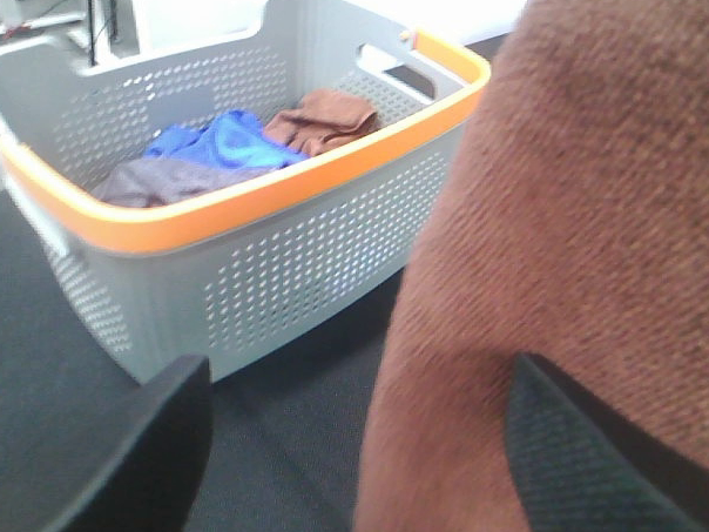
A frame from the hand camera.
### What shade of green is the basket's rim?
It isn't green; the rim is orange.

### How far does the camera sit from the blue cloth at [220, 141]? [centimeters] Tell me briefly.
It's 56.7 centimeters away.

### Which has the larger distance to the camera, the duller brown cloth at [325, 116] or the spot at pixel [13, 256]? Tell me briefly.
I'd go with the duller brown cloth at [325, 116].

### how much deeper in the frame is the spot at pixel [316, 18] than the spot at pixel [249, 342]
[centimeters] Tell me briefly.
by 15.1 centimeters

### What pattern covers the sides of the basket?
The sides are covered in rows of small holes.

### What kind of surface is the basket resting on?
A dark, flat surface.

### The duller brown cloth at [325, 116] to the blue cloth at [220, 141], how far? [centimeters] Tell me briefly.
Looks like 11.5 centimeters.

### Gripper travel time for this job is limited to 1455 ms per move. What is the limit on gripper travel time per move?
1455 ms

